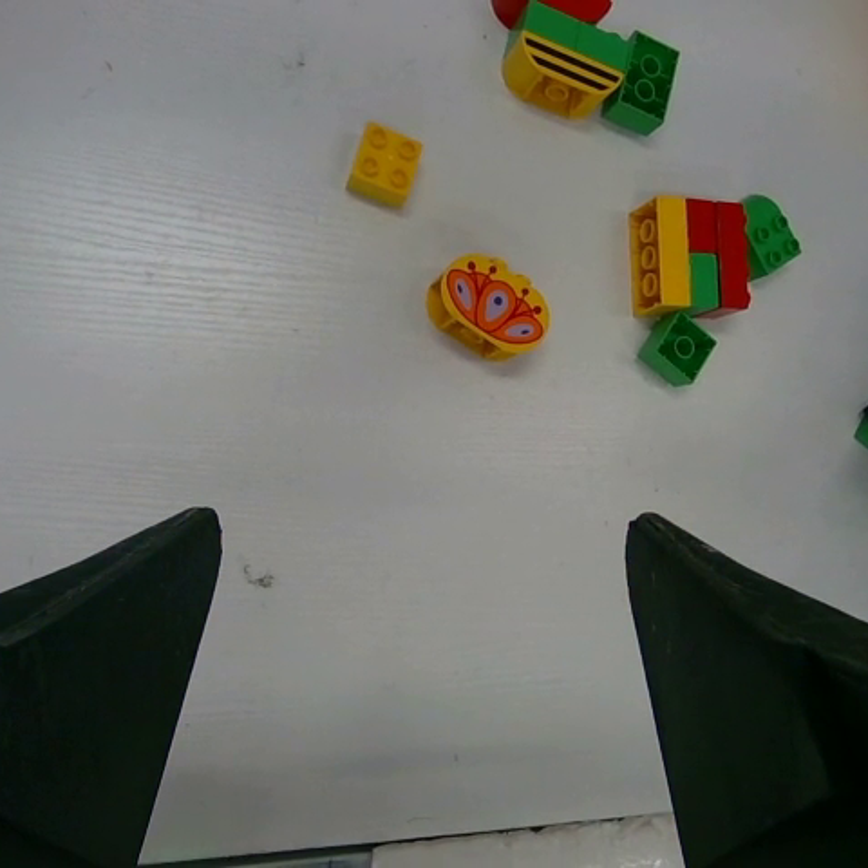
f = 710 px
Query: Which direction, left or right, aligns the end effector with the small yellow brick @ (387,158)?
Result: left
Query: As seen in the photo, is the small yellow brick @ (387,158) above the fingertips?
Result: yep
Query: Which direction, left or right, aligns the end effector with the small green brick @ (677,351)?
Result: right
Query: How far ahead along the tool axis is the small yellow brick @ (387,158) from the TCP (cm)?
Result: 26.4
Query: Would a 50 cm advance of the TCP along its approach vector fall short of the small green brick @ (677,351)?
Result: nope
